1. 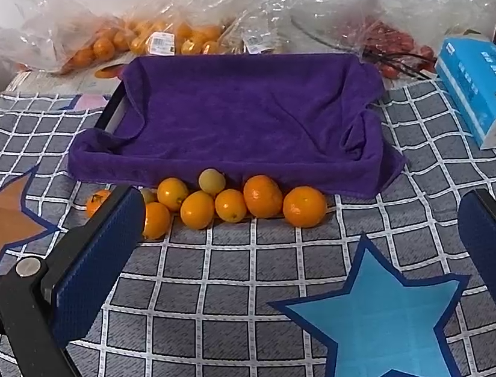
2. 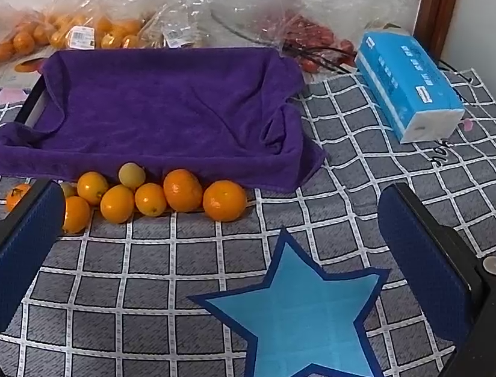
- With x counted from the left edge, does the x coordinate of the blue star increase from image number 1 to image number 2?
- No.
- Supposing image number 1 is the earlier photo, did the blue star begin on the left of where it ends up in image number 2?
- No.
